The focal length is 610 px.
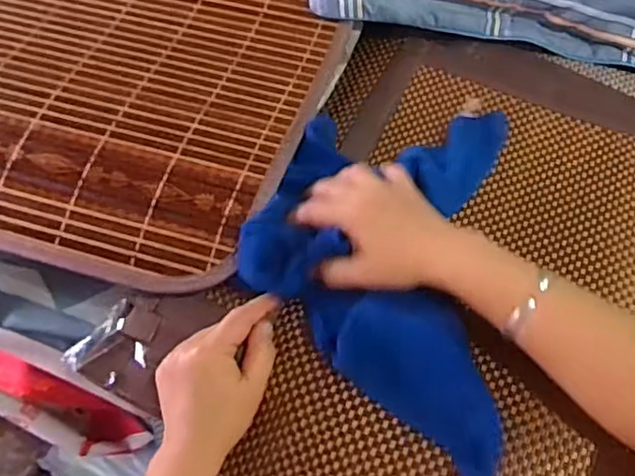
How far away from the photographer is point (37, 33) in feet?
2.103

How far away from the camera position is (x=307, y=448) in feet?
1.526

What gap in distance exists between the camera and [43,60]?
617 mm

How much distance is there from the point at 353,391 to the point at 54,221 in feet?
0.958

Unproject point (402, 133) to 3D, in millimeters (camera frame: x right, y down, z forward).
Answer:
(84, -102, 580)

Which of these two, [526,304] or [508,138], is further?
[508,138]

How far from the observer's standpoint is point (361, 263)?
46.5 cm

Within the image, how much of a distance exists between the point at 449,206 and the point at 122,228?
0.281 meters

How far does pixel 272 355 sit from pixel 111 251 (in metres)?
0.165

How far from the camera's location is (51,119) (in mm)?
578

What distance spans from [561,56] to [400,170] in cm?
23.7

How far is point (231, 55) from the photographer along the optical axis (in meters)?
0.604

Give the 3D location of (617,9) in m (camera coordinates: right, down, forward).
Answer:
(0.298, -0.227, 0.564)

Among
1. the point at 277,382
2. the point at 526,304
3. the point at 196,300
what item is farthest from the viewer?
the point at 196,300

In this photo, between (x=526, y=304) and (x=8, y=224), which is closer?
(x=526, y=304)

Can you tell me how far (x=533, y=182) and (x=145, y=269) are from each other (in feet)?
1.153

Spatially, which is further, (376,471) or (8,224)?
(8,224)

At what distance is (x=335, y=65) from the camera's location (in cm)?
60.2

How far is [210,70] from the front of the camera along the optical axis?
59.6 cm

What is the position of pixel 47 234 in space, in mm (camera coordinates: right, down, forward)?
(-228, -4, 543)

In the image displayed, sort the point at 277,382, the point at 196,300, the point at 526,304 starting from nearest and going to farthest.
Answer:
the point at 526,304 → the point at 277,382 → the point at 196,300

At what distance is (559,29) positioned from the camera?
0.612 m

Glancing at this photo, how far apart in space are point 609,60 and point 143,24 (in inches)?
19.10
